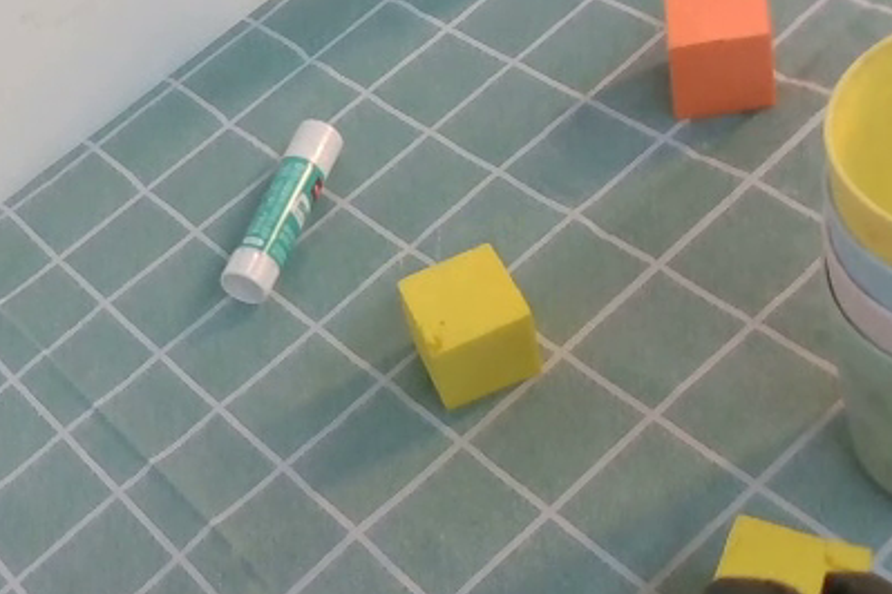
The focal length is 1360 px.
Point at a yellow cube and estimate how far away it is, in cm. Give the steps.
Position in the image: (470, 320)
Edge pixels: (444, 262), (499, 390)
Size in the image = √((499 - 444)² + (390 - 262)²) = 139 px
Real size ≈ 4.7 cm
Depth = focal length · real size / size in the image = 1360 · 4.7 / 139 = 46.0 cm
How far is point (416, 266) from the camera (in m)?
0.513
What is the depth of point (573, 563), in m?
0.417
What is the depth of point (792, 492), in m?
0.411
